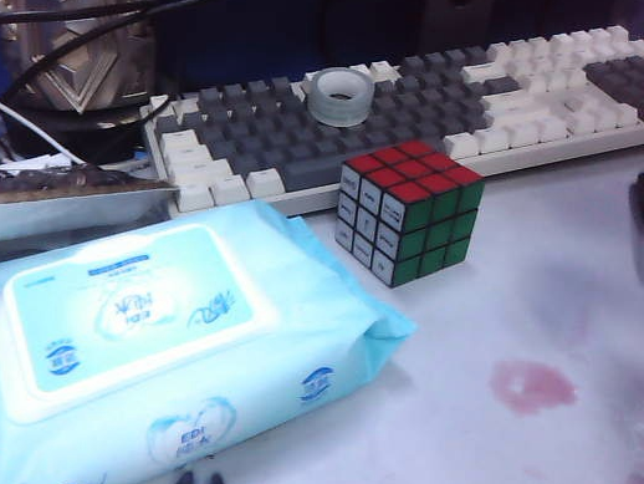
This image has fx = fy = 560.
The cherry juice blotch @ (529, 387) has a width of 3.7 cm.
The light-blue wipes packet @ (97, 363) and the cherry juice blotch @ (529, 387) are 19.4 cm apart.
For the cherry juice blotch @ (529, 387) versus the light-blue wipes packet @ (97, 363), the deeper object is the cherry juice blotch.
